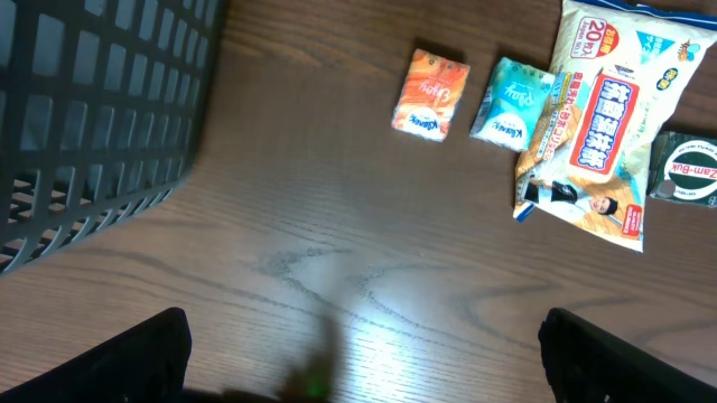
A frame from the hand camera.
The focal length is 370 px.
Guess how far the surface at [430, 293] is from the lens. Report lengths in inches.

~15.3 in

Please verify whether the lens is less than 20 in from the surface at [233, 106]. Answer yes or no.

yes

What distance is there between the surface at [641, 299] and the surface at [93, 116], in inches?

~19.7 in

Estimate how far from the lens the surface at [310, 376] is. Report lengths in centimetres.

~40.7 cm

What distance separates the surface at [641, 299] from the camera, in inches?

~14.9 in

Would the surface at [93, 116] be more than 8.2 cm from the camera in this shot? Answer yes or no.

yes

